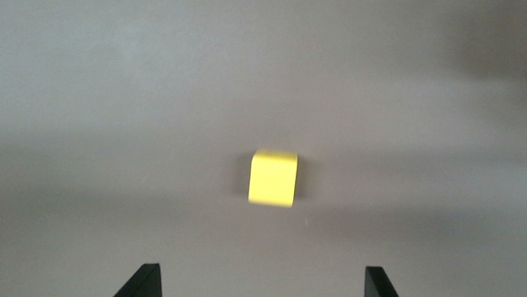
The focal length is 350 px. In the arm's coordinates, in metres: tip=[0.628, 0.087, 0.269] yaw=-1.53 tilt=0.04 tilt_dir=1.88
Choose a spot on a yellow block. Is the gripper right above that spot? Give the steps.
Yellow block: at (273, 179)
Spot straight below the gripper: (285, 177)
Error right in the picture: about -0.013 m
Error up in the picture: about -0.001 m
Picture right, in the arm's axes = (cos(yaw), sin(yaw)) = (cos(-1.53), sin(-1.53)) = (0.041, -0.999)
Picture up, in the arm's axes = (-sin(yaw), cos(yaw)) = (0.999, 0.041)
Move = error right * picture right + error up * picture up = -0.013 * (0.041, -0.999) + (-0.001) * (0.999, 0.041) = (-0.002, 0.013) m
New position = tip + move = (0.628, 0.087) + (-0.002, 0.013) = (0.626, 0.100) m
Length of the move = sqrt((-0.002)^2 + 0.013^2) = 0.013 m
Lined up (within 0.02 m)? 0.013 < 0.02, so yes
